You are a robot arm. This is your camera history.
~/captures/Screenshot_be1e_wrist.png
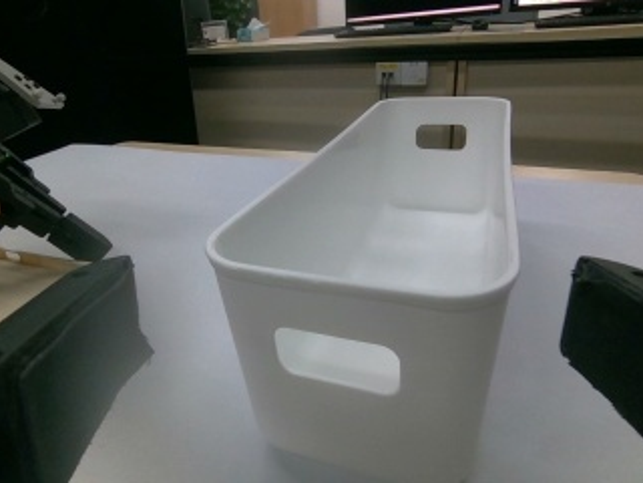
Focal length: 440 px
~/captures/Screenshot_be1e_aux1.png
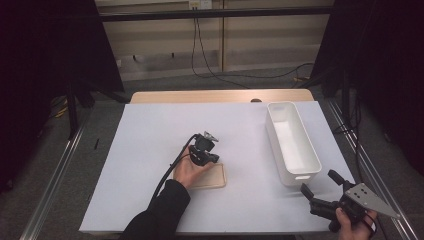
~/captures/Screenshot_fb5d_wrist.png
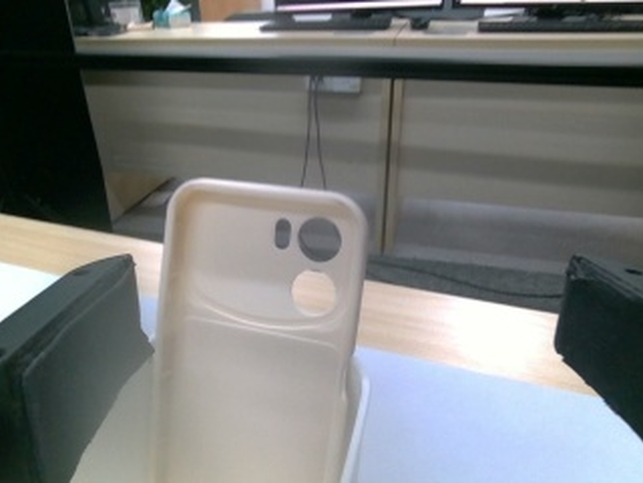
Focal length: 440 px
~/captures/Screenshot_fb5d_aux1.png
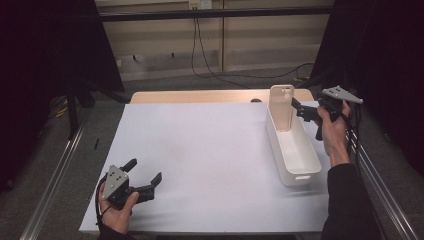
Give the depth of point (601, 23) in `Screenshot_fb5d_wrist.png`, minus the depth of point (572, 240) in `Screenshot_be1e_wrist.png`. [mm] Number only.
905
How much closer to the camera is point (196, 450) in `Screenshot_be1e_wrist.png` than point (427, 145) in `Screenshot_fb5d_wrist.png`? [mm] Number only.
1161
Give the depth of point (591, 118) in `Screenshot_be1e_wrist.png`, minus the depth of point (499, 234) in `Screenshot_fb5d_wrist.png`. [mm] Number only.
-229
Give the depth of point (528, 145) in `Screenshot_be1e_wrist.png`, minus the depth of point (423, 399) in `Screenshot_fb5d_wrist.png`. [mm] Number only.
1196
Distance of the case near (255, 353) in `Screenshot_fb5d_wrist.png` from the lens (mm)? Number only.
183
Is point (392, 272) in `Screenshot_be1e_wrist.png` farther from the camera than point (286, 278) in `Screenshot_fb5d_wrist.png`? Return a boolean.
true
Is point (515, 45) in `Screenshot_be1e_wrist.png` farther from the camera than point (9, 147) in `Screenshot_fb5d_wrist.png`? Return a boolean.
false
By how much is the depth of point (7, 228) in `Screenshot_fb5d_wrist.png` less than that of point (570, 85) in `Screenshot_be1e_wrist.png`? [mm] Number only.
842
